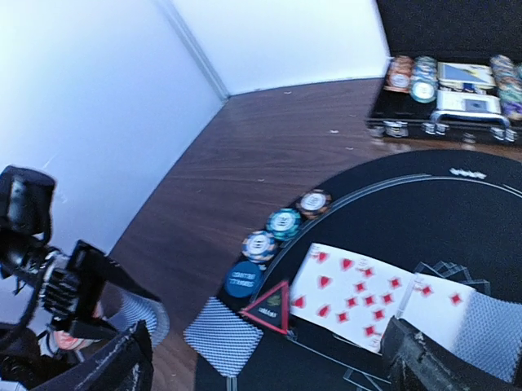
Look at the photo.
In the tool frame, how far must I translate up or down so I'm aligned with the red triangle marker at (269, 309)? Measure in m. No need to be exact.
0.13m down

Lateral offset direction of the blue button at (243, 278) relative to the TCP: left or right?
left

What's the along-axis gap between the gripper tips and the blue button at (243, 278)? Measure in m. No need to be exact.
0.19m

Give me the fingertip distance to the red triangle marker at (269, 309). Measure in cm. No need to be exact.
19cm

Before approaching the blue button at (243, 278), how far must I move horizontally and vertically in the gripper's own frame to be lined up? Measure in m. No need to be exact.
0.03m left / 0.13m down

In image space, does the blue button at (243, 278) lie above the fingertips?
yes

